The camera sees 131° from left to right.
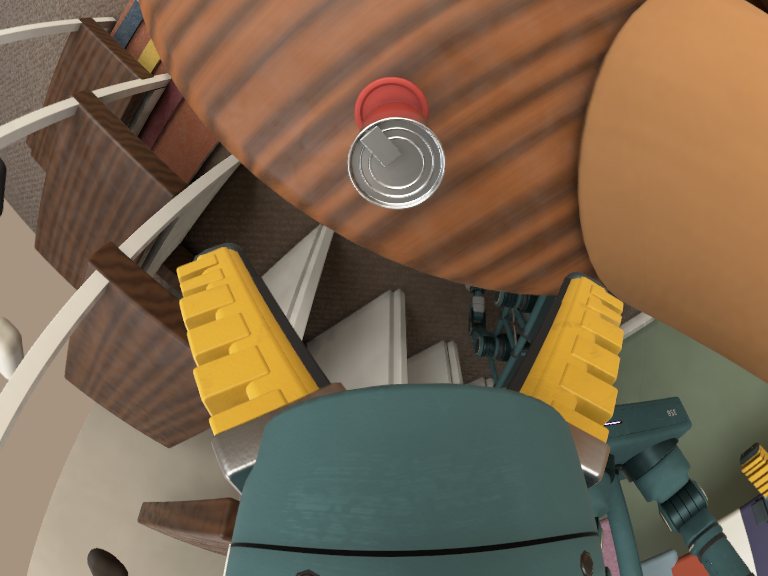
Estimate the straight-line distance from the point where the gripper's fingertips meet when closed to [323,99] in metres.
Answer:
0.299

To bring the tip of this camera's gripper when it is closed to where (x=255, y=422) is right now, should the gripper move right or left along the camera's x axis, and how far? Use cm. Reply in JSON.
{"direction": "left", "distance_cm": 3.1}

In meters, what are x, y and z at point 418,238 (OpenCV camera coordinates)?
(0.045, -0.064, 0.429)

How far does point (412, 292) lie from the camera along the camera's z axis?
147.0 cm

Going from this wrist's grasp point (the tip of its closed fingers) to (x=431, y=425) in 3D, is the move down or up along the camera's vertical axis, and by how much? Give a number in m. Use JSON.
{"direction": "down", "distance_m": 0.016}

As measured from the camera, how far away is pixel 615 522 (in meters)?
0.488

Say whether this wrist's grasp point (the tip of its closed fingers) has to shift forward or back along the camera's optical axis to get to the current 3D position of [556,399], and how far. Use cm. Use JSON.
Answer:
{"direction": "back", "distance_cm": 5.4}

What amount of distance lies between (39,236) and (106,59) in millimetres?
649

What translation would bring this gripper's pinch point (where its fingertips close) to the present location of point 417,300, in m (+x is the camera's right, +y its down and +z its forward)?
(0.142, 0.055, 1.380)

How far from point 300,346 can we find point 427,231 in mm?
365

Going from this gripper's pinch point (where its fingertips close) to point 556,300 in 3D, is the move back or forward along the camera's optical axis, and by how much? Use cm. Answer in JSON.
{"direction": "back", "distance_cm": 2.1}

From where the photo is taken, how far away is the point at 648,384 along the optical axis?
1297 millimetres

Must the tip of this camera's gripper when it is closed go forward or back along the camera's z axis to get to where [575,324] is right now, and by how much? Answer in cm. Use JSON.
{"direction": "back", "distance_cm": 3.4}

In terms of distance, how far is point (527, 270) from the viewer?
0.454 metres

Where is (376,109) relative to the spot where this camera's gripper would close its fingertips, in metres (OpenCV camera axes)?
(-0.014, -0.144, 0.124)

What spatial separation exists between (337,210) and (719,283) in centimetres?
43.7

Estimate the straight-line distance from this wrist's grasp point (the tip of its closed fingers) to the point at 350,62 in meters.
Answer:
0.300

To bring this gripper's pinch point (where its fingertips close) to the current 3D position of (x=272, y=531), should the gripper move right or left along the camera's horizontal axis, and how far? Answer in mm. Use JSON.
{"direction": "left", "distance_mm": 22}

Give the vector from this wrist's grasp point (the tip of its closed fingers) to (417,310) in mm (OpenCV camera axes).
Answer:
(146, 103, 1417)

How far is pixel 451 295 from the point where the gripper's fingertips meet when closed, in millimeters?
1389
